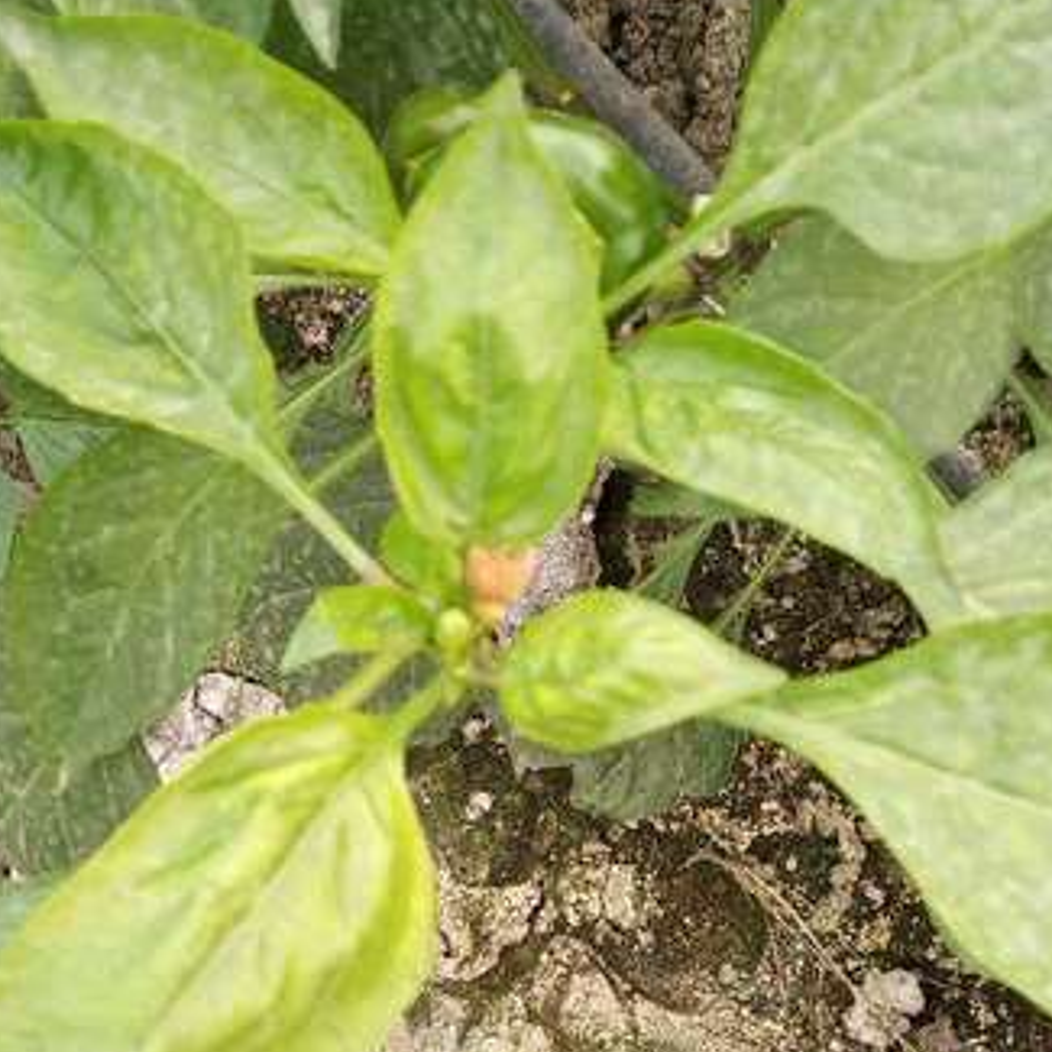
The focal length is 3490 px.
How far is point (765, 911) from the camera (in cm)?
119.1
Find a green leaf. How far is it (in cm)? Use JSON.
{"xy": [490, 341], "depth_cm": 69.7}
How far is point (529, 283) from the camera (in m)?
0.691
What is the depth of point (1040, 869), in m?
0.702
